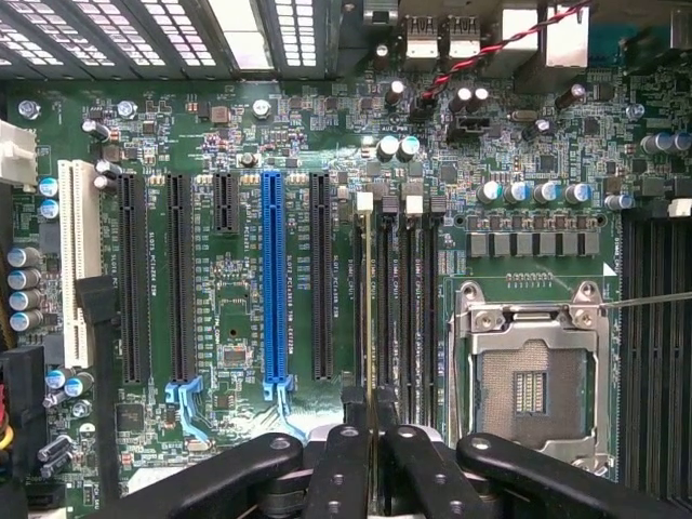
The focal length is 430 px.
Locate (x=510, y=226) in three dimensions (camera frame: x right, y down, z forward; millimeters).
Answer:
(76, -17, 193)

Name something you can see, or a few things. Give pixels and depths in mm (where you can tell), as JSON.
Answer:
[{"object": "ram", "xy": [368, 325]}, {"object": "motherboard", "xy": [233, 293], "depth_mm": 190}, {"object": "open processor socket", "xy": [530, 373], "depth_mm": 194}]

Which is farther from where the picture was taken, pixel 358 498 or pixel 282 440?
pixel 282 440

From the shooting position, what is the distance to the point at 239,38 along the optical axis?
153mm

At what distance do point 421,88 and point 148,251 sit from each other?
0.462 ft

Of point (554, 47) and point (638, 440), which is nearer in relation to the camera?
point (554, 47)

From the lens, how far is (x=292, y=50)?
0.16 metres

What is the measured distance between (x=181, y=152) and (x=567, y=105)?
17.3 cm

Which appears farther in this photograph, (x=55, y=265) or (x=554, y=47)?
(x=55, y=265)

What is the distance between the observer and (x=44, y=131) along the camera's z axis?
0.604 feet

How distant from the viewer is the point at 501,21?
16.5 cm

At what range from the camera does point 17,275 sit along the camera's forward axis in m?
0.18

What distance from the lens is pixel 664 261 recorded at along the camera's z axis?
195 mm

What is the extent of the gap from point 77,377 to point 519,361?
195 millimetres

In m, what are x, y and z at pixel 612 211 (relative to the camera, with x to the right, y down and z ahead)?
(0.124, -0.025, 0.196)

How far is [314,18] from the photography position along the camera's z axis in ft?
0.46

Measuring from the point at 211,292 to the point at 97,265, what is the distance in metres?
0.05

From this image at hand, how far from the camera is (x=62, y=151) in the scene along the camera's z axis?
184mm
